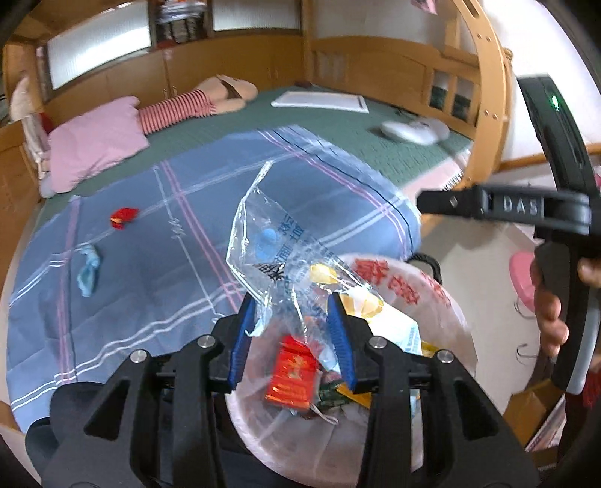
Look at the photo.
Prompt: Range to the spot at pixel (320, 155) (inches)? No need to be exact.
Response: 24

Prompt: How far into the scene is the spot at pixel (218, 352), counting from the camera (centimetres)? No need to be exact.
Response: 7

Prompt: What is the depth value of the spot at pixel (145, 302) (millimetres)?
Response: 301

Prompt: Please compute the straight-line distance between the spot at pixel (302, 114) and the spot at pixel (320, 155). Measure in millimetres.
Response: 457

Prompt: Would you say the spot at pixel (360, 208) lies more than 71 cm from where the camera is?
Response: No

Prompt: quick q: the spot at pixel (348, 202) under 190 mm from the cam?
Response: No

